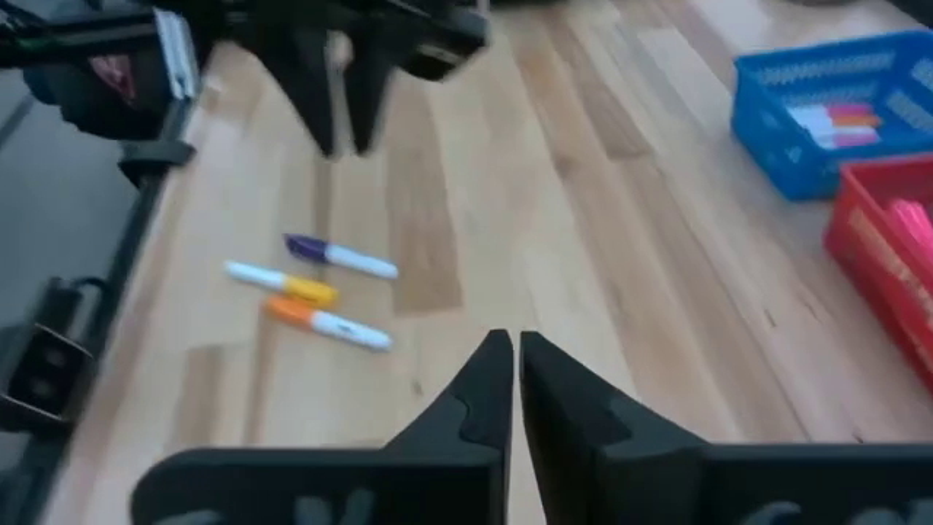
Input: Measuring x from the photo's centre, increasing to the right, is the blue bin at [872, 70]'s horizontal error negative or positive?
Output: positive
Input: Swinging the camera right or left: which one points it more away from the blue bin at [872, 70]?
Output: left
